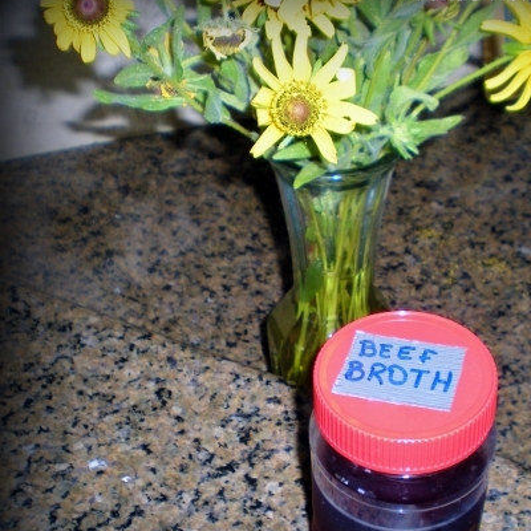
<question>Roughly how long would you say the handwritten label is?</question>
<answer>That's around 6.9 cm.</answer>
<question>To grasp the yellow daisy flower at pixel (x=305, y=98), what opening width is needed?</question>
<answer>It measures about 7.8 cm.</answer>
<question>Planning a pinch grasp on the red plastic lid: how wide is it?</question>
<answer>I'd put it at 9.1 cm.</answer>
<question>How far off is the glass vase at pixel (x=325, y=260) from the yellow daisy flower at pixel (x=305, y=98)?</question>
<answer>About 16.1 cm.</answer>
